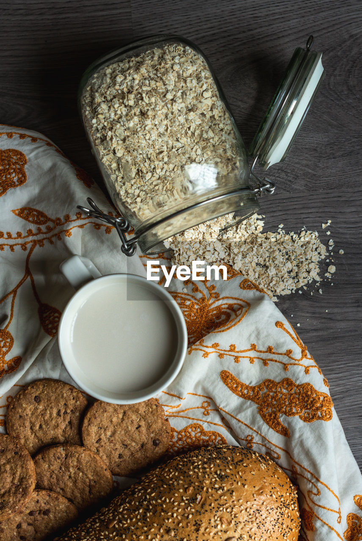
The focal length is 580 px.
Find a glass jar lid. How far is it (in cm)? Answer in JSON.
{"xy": [288, 107], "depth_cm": 44.2}
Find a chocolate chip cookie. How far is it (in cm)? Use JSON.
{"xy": [126, 434], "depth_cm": 47.6}
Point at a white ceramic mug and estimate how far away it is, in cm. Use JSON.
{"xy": [120, 334], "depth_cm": 43.3}
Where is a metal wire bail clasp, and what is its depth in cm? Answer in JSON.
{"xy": [114, 222], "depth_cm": 42.3}
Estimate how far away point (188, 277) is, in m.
0.482
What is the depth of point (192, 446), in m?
0.481
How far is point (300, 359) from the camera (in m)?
0.467
